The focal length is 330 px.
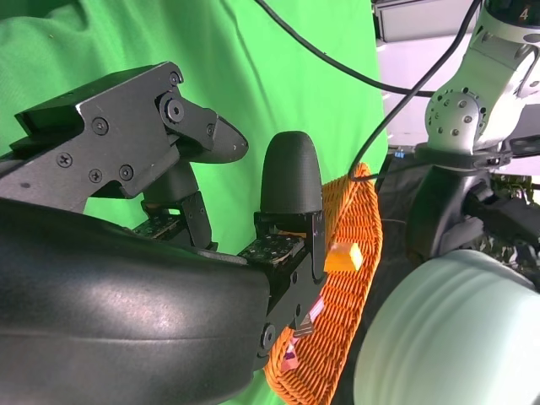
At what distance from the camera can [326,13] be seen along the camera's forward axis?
1.547 ft

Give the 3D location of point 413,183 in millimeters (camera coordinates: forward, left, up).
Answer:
(1169, -500, 65)

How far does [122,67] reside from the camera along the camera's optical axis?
0.227 metres

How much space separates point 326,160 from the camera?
0.523 meters

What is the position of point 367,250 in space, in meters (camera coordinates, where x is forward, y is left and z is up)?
(0.526, -0.150, -0.078)

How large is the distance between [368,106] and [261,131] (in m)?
0.361

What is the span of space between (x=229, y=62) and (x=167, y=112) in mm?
232

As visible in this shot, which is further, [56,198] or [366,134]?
[366,134]

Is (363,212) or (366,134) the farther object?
(366,134)

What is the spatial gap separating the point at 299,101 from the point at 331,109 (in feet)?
0.330

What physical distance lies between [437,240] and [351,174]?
0.129 m

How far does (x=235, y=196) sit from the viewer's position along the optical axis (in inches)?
13.59

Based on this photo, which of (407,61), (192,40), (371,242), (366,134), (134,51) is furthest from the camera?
(407,61)

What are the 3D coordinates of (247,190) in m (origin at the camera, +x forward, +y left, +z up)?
(0.362, 0.029, 0.013)

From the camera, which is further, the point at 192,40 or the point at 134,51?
the point at 192,40

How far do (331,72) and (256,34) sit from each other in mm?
193

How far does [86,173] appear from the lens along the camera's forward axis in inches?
3.44

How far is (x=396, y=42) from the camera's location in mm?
2470

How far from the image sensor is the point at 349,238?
21.01 inches

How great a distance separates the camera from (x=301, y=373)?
1.428 ft

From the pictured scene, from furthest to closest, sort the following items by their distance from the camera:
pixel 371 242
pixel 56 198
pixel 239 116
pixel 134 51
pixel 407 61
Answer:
pixel 407 61, pixel 371 242, pixel 239 116, pixel 134 51, pixel 56 198

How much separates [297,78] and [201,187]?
0.216m

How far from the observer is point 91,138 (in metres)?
0.088
